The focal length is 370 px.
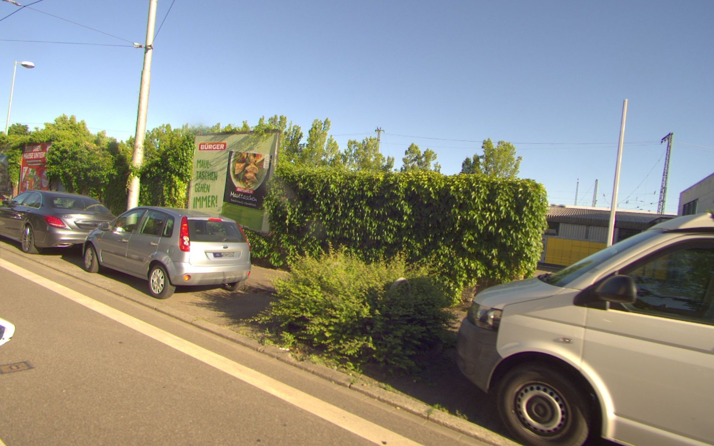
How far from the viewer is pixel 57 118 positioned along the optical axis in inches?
2538

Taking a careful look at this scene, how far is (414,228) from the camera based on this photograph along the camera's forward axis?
764 centimetres

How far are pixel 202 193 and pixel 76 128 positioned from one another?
7244 centimetres

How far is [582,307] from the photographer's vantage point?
2841 mm

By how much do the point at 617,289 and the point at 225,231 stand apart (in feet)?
18.8

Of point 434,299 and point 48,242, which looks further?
point 48,242

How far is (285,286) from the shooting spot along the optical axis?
7.71m

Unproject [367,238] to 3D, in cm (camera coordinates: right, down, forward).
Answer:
(19, 12, 811)

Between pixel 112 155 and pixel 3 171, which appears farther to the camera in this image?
pixel 3 171

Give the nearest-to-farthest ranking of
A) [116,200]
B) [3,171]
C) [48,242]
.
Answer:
1. [48,242]
2. [116,200]
3. [3,171]

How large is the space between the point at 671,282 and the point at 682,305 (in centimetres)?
170

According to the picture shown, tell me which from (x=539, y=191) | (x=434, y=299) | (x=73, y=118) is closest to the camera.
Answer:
(x=434, y=299)

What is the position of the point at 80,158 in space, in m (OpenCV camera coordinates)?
(-11.42, -2.93, 15.09)

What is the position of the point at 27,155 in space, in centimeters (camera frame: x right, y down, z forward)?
(-1664, -375, 1843)

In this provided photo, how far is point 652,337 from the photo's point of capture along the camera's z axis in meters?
2.60

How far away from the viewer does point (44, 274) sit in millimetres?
6858

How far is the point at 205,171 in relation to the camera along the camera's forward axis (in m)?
11.2

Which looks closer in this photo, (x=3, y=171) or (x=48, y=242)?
(x=48, y=242)

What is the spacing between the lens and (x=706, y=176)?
2476 cm

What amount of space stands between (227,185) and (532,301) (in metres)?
9.47

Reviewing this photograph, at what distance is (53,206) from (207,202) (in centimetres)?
365

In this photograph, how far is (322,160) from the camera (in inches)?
1333

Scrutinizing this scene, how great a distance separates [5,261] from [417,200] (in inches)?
338
